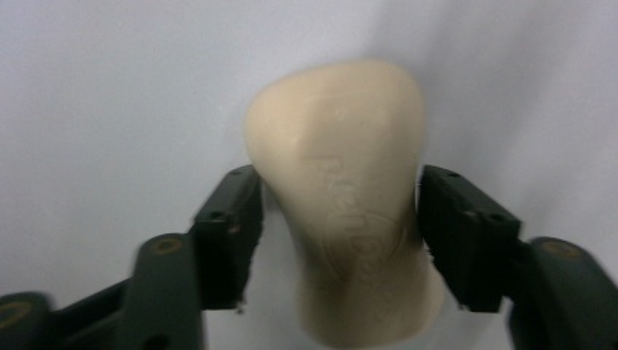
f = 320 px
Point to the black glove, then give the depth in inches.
No black glove in view, so I can't say.
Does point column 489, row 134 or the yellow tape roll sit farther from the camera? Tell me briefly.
I don't see any yellow tape roll in this image.
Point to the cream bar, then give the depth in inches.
column 349, row 203, 3.1in
